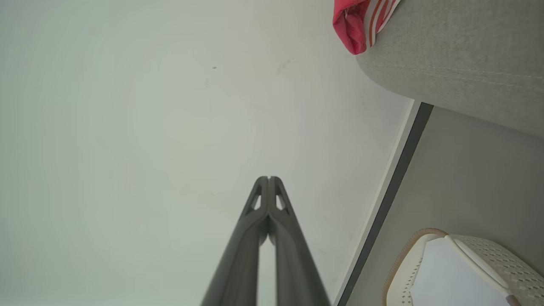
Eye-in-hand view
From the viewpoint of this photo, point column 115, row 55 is 46 cm away.
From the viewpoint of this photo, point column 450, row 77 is 19 cm away.
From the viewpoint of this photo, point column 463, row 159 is 47 cm away.
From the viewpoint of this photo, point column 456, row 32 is 16 cm away.
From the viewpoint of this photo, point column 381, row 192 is 68 cm away.
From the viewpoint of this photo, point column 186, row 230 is 71 cm away.
